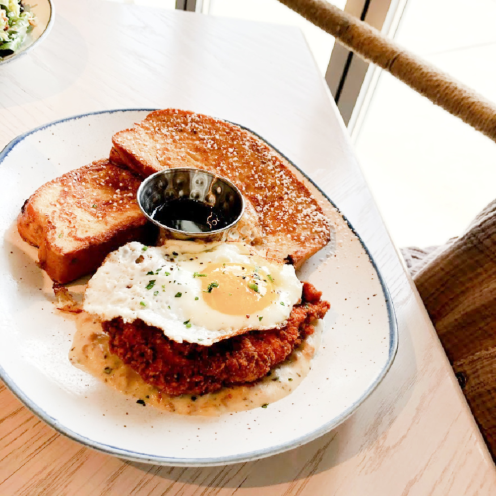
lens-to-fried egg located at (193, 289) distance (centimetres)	40.7
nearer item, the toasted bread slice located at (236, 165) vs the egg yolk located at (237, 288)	egg yolk
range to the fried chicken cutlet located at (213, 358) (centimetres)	38.5
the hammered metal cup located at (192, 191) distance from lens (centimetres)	47.6
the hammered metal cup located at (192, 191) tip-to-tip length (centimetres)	6.7
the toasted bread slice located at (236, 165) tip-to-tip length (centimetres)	14.7
